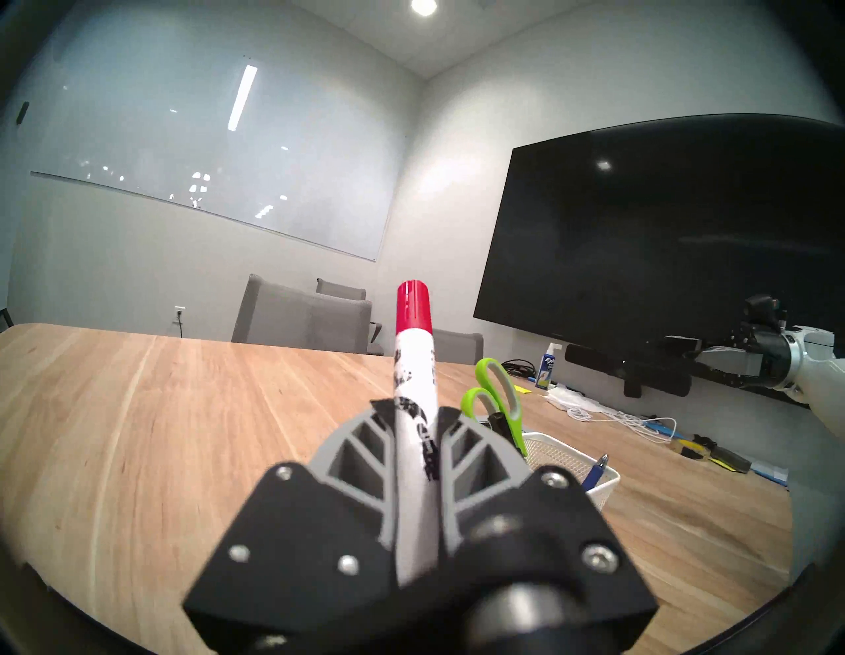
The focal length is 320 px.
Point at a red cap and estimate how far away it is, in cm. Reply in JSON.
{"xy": [414, 307], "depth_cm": 15.4}
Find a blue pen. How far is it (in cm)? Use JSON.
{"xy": [596, 470], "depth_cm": 27.1}
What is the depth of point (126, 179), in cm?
171.6
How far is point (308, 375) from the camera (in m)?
0.697
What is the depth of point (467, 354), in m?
1.495
